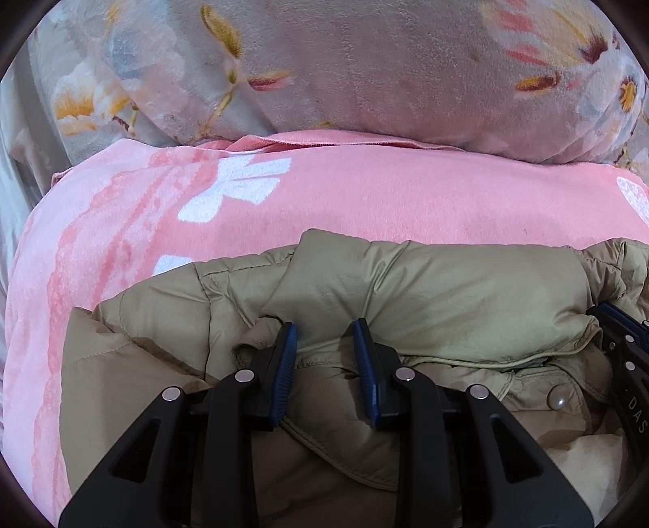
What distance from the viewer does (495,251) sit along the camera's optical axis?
4.32 inches

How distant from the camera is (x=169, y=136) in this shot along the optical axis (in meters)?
0.264

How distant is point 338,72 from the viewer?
0.177m

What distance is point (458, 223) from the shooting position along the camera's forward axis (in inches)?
6.03

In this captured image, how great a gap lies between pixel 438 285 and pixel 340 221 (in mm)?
88

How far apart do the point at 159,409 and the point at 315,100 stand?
0.877 ft

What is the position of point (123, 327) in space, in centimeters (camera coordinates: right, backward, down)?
(-11.8, -10.7, 3.7)

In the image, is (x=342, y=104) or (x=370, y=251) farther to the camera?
(x=342, y=104)

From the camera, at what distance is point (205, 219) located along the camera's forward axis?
7.49 inches

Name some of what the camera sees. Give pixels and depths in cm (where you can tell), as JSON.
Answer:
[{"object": "pink blanket", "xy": [365, 195], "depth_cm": 18.3}, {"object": "pearl-colored snap button", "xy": [557, 402]}, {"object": "grey floral comforter", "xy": [345, 61], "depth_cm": 16.4}]

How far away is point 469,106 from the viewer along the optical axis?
0.570 ft

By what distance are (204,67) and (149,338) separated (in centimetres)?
25.2

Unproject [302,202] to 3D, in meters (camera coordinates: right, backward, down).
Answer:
(-0.017, -0.187, -0.047)

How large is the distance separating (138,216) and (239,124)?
0.507 ft

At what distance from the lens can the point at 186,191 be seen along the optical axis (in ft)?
0.704

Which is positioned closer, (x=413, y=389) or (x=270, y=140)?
(x=413, y=389)

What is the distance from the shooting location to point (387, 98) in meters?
0.194

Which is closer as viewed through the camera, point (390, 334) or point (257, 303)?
point (390, 334)
